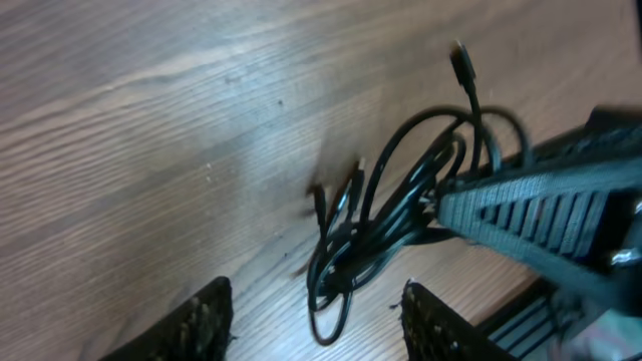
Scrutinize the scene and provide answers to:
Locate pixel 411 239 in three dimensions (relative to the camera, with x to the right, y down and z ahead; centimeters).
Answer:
(4.3, 2.8, 15.6)

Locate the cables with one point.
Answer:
(353, 249)

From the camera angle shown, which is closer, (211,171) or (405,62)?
(211,171)

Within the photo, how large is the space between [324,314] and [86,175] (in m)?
0.227

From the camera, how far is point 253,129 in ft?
0.881

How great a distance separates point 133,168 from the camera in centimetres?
24.5

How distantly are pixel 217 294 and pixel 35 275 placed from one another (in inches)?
9.44

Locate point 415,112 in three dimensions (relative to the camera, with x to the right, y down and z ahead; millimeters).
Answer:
(90, -65, 311)

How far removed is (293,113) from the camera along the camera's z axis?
27.7cm

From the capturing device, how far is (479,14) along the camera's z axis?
32.2cm

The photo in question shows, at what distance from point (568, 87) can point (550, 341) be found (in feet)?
0.970

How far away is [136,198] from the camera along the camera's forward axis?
0.248m

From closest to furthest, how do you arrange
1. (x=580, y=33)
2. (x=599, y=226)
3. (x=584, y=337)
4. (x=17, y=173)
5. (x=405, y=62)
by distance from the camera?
1. (x=599, y=226)
2. (x=17, y=173)
3. (x=405, y=62)
4. (x=580, y=33)
5. (x=584, y=337)

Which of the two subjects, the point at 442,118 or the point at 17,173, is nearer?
the point at 17,173

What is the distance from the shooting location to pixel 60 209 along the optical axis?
0.234 meters

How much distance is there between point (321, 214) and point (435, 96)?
0.159 metres

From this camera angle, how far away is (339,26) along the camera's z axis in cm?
28.1

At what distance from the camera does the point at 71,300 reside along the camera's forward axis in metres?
0.241
